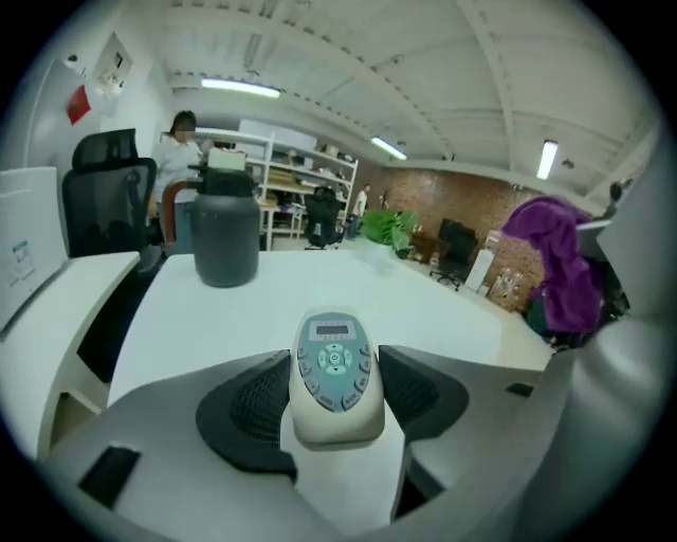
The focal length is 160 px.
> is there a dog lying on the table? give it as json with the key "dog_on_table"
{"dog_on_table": false}
> dist the surface at x=281, y=202 to the surface at x=367, y=235?
Roughly 3.269 m
> Find the depth of the cream remote control at x=335, y=374.
Roughly 0.075 m
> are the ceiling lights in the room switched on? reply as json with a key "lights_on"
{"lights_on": true}
> Compare the depth of the surface at x=367, y=235 and the surface at x=480, y=253. Which is farther?
The surface at x=480, y=253
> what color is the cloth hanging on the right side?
purple
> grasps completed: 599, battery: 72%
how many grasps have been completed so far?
599 grasps
> How far off is the surface at x=327, y=355 from the cream remote control at x=335, y=374?
Roughly 0.012 m
